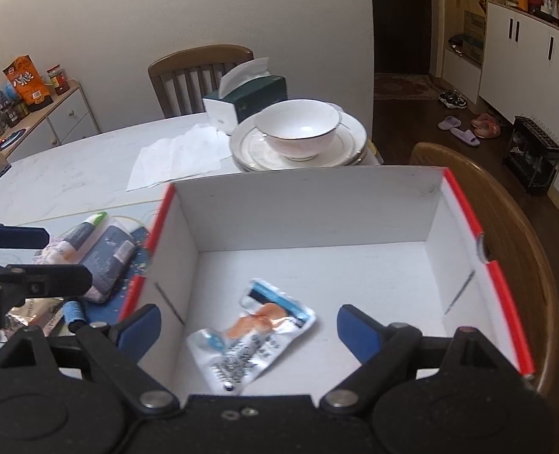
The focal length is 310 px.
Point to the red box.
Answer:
(475, 291)

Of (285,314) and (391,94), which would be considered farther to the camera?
(391,94)

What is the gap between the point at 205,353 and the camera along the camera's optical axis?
10.45 inches

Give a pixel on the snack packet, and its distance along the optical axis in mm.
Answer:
(253, 335), 277 mm

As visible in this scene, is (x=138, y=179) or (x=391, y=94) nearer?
(x=138, y=179)

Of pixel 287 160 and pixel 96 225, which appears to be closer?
pixel 96 225

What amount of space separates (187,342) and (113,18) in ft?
4.269

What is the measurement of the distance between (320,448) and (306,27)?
51.92 inches

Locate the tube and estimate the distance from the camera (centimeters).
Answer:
[82, 234], 33.5 centimeters

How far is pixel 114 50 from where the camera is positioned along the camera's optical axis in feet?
3.416

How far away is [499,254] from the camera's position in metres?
0.356

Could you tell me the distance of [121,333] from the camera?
0.089 metres

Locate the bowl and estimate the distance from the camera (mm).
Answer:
[300, 128], 441 mm

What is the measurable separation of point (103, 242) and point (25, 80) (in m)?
1.139

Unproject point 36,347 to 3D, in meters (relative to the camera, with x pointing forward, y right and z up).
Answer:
(0.060, -0.063, -0.032)

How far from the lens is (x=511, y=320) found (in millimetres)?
167

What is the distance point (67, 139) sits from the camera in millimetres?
1045

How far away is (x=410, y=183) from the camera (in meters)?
0.294

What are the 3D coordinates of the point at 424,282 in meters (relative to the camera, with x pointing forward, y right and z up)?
(0.316, 0.160, -0.059)

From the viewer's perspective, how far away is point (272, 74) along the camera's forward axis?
3.952 ft

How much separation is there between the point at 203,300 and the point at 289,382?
130 mm
